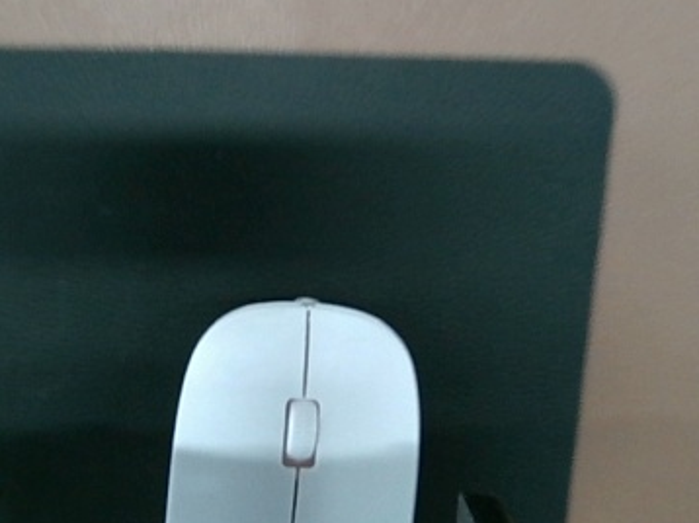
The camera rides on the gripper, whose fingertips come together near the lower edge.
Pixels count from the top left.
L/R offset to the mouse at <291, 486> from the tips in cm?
right by 1.2 centimetres

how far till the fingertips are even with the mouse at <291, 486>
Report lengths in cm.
about 1.6 centimetres

